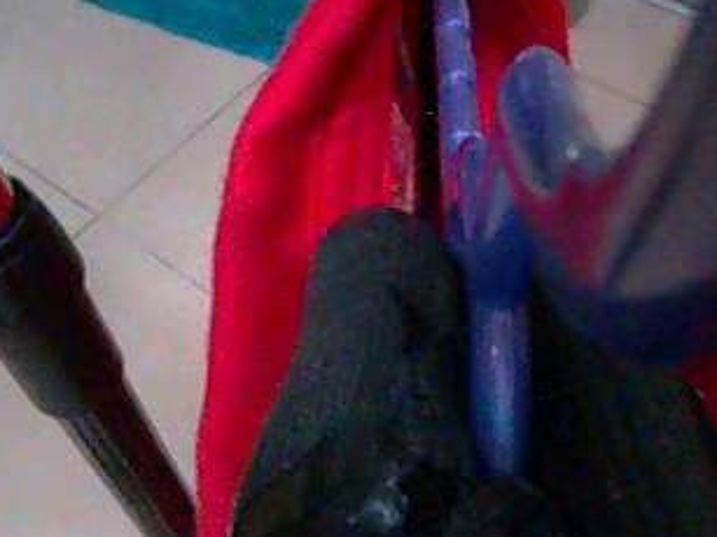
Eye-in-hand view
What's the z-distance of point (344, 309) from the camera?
0.074 m
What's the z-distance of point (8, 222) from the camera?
0.231 m
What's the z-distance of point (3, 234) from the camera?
0.232 m
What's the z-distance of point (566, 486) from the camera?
0.066 m
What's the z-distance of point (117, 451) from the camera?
0.323 m
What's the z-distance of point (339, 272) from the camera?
0.078 m
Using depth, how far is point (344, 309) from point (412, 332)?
0.006 m
